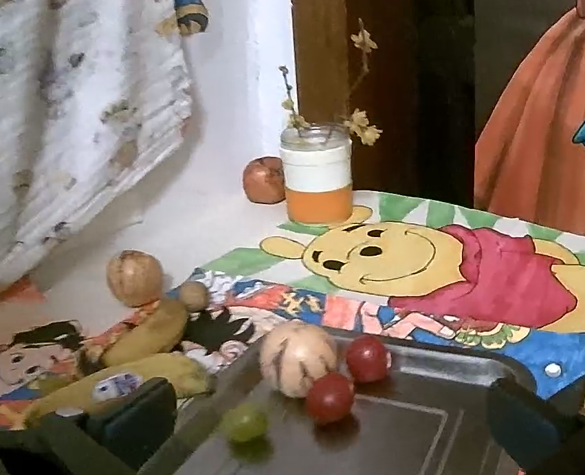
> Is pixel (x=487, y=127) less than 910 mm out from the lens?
yes
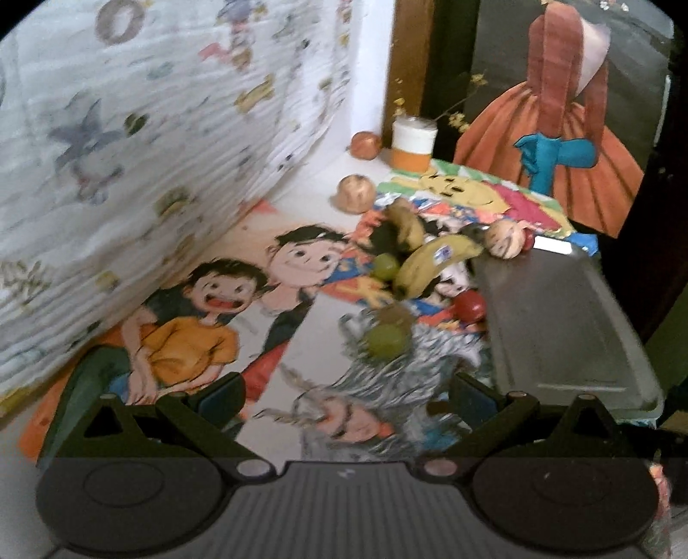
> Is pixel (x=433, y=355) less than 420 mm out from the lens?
yes
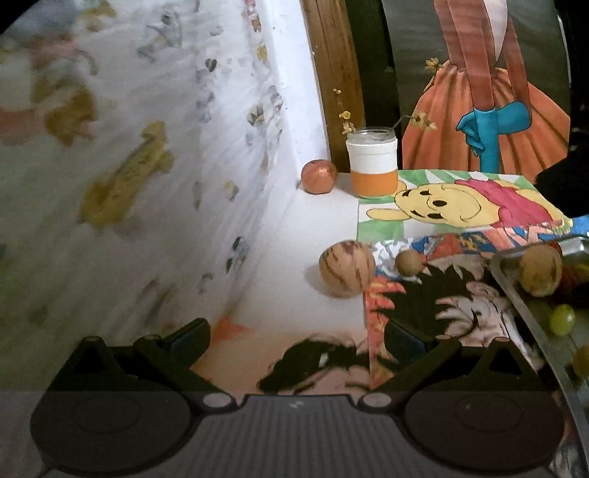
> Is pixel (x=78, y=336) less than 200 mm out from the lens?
yes
